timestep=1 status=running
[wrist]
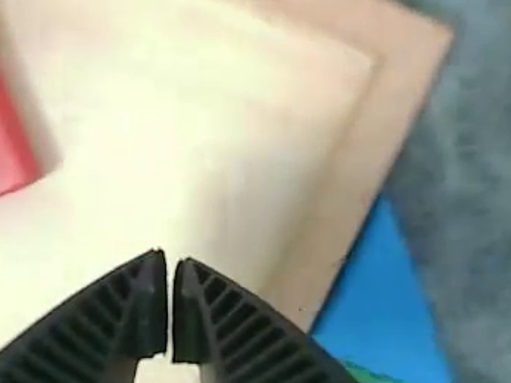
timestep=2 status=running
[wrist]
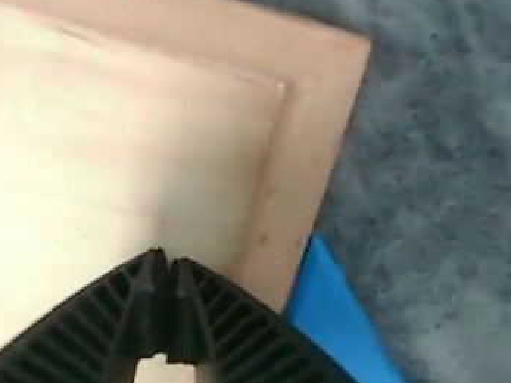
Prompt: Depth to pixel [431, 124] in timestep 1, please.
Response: 141 mm

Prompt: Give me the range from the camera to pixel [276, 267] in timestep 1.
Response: 140 mm

